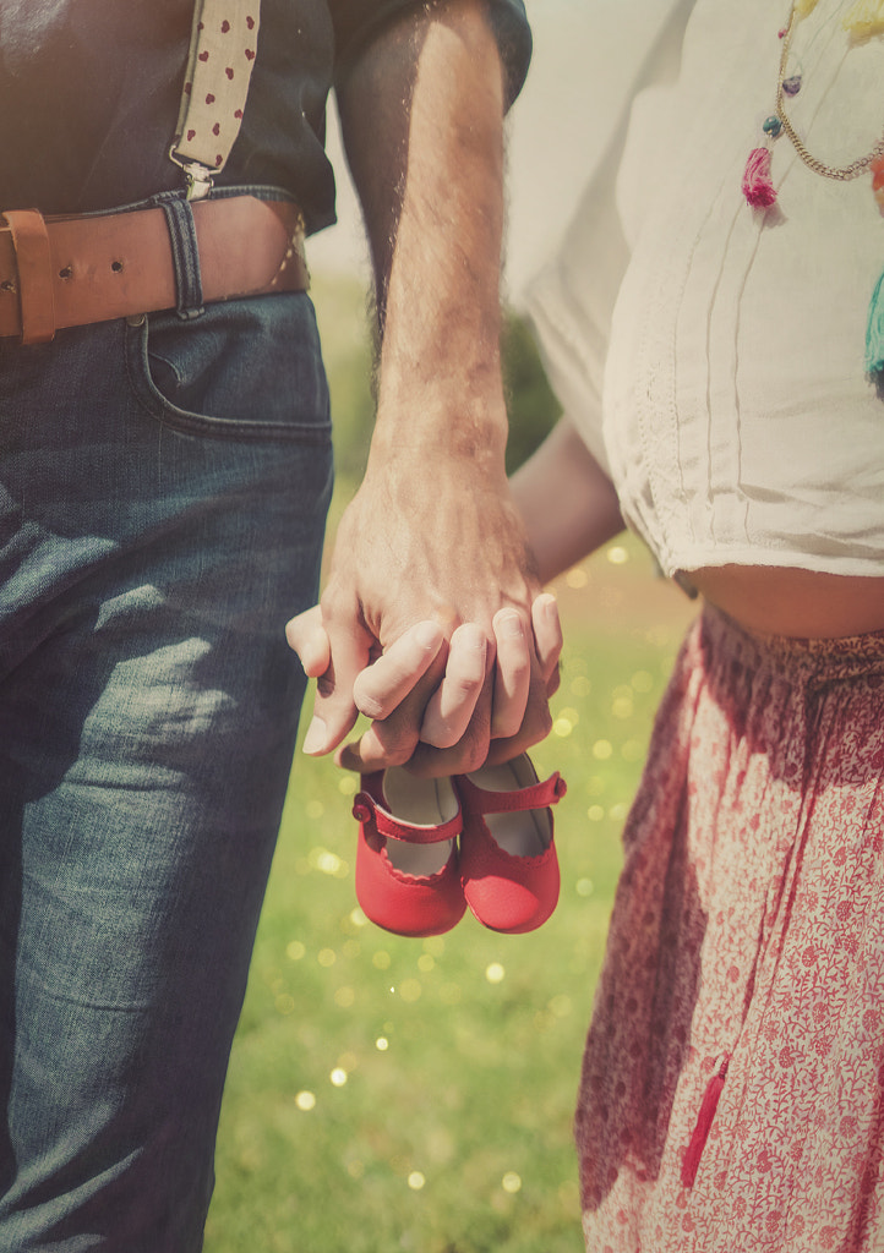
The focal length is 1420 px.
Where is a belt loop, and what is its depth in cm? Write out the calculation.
Position in the image: (185, 258)
Opposite edges: (176, 201), (192, 317)
Size in the image = √((192 − 176)² + (317 − 201)²) = 117 px
Actual size ≈ 5.7 cm
Depth = focal length × actual size ÷ size in the image = 1420 × 5.7 ÷ 117 = 69.2 cm
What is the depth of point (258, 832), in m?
0.753
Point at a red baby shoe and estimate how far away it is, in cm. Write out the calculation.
Position in the image: (509, 844)
Opposite edges: (507, 762), (513, 933)
Size in the image = √((513 − 507)² + (933 − 762)²) = 171 px
Actual size ≈ 9.2 cm
Depth = focal length × actual size ÷ size in the image = 1420 × 9.2 ÷ 171 = 76.4 cm
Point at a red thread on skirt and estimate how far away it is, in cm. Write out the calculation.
Position in the image: (704, 1123)
Opposite edges: (683, 1187), (726, 1052)
Size in the image = √((726 − 683)² + (1187 − 1052)²) = 142 px
Actual size ≈ 7.6 cm
Depth = focal length × actual size ÷ size in the image = 1420 × 7.6 ÷ 142 = 76.0 cm
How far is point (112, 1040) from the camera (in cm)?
70.5
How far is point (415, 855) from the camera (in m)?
0.792
